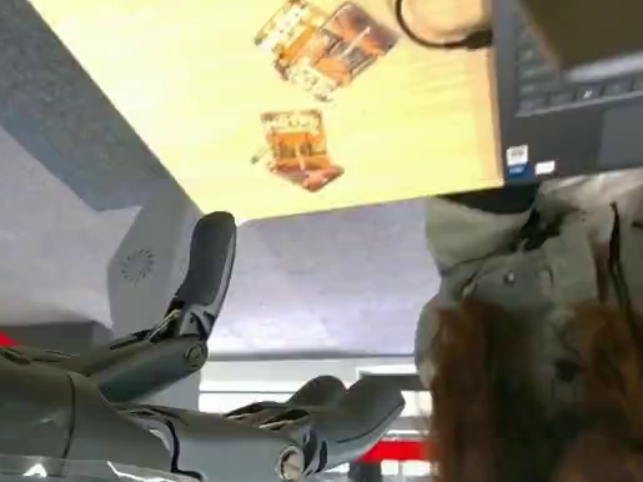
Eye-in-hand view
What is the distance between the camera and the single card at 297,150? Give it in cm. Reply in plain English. In camera coordinates, the single card at 297,150 has a depth of 52.8 centimeters.
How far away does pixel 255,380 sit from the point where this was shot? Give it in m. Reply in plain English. The range from the camera to pixel 255,380 is 3.717 meters.
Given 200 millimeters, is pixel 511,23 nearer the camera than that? no
